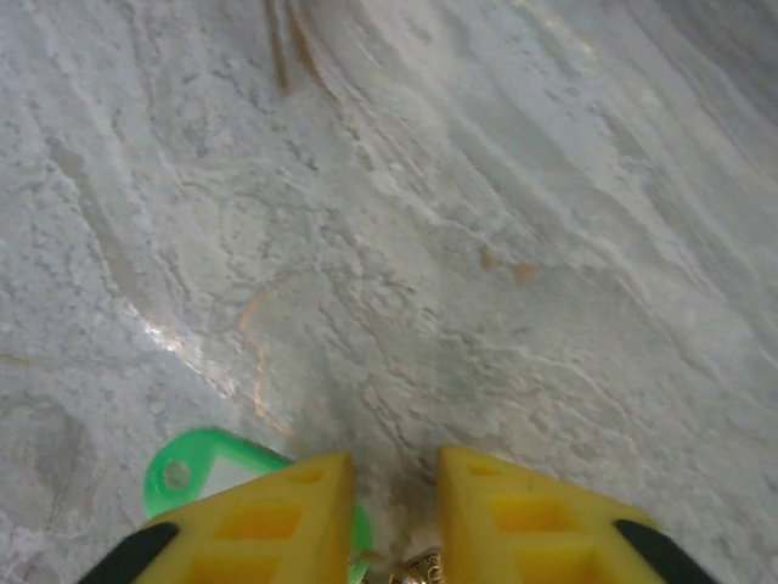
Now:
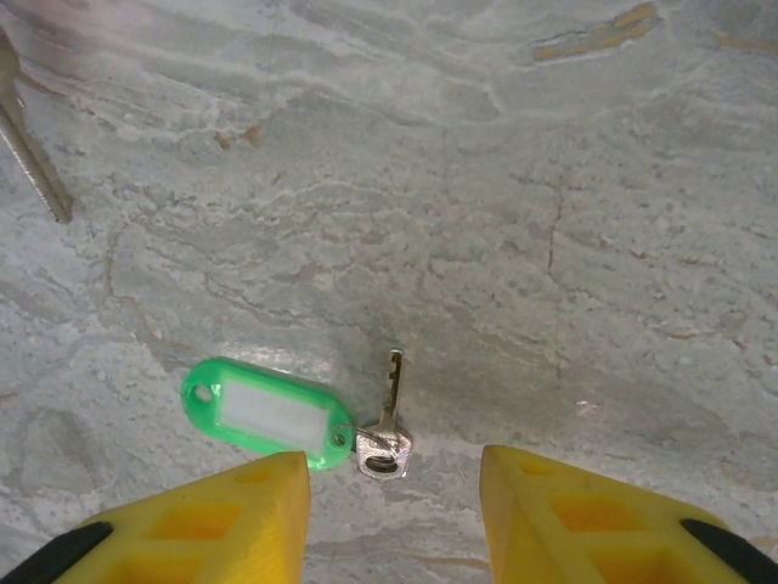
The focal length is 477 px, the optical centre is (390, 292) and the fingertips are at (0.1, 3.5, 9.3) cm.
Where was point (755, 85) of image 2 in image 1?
out of view
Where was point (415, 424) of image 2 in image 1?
out of view
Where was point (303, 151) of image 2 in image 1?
[566, 321]
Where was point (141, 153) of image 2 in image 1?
[384, 211]
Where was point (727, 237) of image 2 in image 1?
out of view
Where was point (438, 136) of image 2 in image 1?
[714, 394]
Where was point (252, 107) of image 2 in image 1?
[540, 246]
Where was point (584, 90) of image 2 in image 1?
out of view
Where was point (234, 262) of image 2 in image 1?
[413, 383]
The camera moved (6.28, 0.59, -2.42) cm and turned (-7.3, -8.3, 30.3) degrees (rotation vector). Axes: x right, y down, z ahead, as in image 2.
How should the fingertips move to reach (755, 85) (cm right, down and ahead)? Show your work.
Same point in image 1: out of view, so can't triangulate
Depth ≈ 9.3 cm
Right of the camera = (x - centre x) × depth / focal length = (755 - 390) × 9.3 / 477 = 7.1 cm
Down from the camera = (y - centre y) × depth / focal length = (85 - 292) × 9.3 / 477 = -4.0 cm
Offset = (right, down, depth) - fingertips = (7.1, -4.0, 9.3) - (0.1, 3.5, 9.3) = (7.0, -7.5, 0.0) cm
Between the fingers? no
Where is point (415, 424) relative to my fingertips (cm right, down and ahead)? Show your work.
Same point in image 1: out of view, so can't triangulate
Depth ≈ 12.1 cm
Right of the camera = (x - centre x) × depth / focal length = (415 - 390) × 12.1 / 477 = 0.6 cm
Down from the camera = (y - centre y) × depth / focal length = (424 - 292) × 12.1 / 477 = 3.3 cm
Offset = (right, down, depth) - fingertips = (0.6, 3.3, 12.1) - (0.1, 3.5, 9.3) = (0.5, -0.2, 2.8) cm
Between the fingers? no
